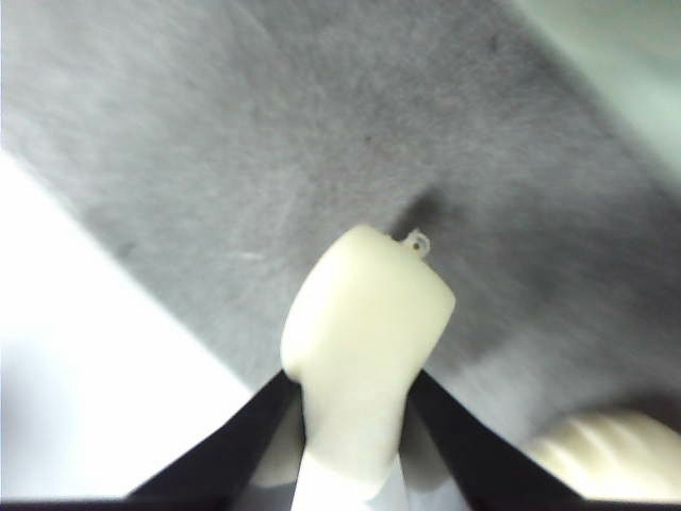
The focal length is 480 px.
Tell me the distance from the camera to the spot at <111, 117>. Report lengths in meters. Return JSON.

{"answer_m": 0.162}

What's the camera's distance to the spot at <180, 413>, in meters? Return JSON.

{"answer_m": 0.188}

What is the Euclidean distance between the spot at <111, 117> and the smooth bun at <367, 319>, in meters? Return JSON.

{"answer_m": 0.116}

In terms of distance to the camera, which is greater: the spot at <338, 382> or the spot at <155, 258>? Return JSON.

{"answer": "spot at <155, 258>"}

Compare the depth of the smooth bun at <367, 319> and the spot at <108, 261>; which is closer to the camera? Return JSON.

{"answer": "smooth bun at <367, 319>"}

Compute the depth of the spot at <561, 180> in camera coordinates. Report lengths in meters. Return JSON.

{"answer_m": 0.133}

